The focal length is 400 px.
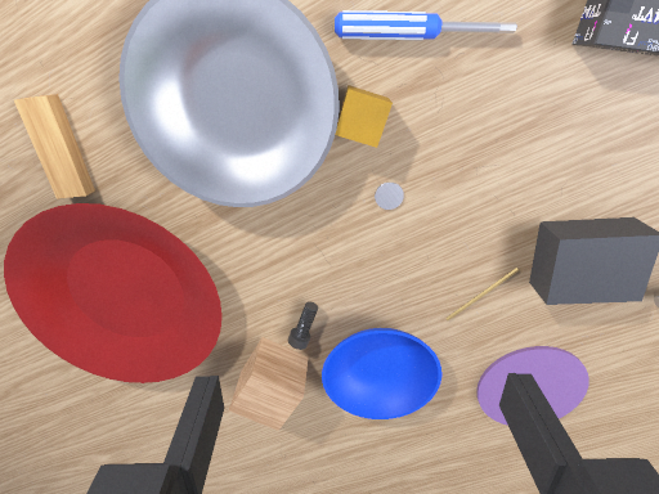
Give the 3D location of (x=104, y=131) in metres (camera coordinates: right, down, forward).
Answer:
(-0.161, -0.083, 0.286)

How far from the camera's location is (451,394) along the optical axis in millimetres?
390

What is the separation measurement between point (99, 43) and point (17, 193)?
14.0cm

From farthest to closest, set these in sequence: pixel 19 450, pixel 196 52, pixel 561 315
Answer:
pixel 19 450 → pixel 561 315 → pixel 196 52

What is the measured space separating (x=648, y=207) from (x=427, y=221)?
162 mm

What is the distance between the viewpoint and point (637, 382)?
0.375 m

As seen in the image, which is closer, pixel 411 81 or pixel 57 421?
pixel 411 81

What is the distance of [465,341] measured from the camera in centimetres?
36.0

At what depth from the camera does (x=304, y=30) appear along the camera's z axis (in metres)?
0.229

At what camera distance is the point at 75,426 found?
0.431 meters

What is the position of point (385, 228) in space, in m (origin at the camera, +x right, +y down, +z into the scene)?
(0.044, -0.015, 0.312)

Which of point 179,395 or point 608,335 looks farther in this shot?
point 179,395

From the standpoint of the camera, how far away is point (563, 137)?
27.6cm

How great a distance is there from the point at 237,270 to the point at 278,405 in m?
0.120

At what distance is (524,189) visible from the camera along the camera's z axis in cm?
29.4

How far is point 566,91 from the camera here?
263 mm

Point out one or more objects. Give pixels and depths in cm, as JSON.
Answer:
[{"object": "coin", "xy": [389, 196], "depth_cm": 29.8}, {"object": "block", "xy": [363, 116], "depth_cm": 24.8}, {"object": "screwdriver", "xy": [407, 26], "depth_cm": 23.7}, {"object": "bowl", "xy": [229, 97], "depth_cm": 26.9}, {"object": "bolt", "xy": [303, 327], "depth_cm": 34.1}]

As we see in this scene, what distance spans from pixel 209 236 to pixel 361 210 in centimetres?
12.3
